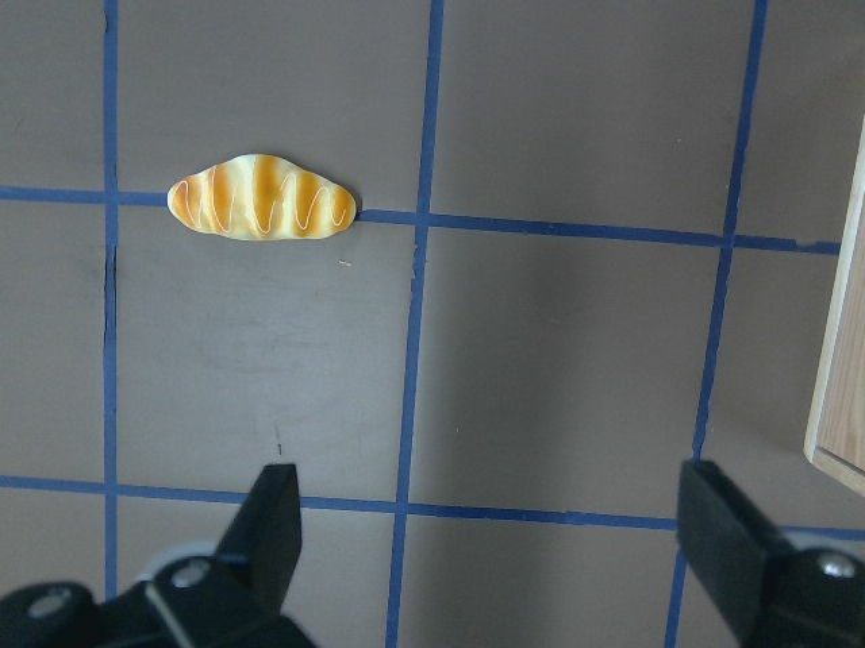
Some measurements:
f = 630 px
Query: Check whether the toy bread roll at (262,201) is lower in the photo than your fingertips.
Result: no
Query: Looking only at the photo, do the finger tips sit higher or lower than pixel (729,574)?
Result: higher
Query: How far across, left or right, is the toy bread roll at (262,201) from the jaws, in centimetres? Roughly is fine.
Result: left: 13 centimetres
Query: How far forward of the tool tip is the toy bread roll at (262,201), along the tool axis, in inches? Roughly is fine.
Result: 10 inches
